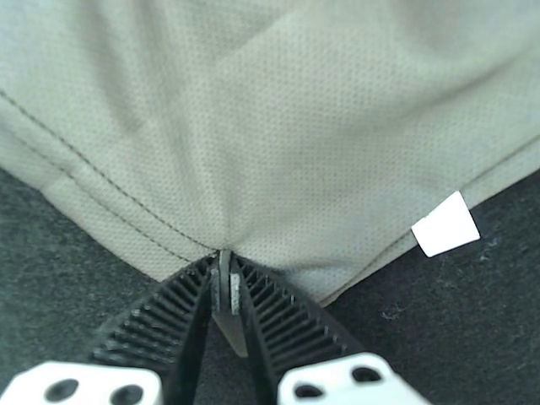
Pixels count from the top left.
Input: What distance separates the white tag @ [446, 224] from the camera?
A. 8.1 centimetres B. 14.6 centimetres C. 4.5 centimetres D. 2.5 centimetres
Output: B
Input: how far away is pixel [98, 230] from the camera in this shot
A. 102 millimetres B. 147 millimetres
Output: B
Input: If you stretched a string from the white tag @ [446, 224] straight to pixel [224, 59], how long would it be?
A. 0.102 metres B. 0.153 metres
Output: A
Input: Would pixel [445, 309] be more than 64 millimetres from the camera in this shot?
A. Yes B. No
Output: A
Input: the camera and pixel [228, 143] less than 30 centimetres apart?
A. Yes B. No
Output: A
